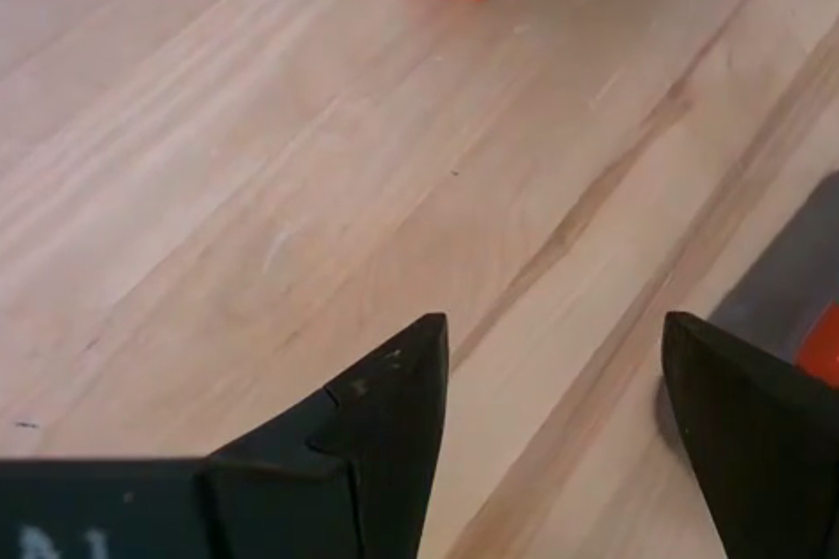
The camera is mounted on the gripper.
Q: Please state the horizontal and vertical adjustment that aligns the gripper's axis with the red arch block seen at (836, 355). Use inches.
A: 5.2 inches to the right and 2.7 inches down to line up with the red arch block seen at (836, 355).
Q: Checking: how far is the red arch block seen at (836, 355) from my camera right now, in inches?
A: It's roughly 9.5 inches from the lens.
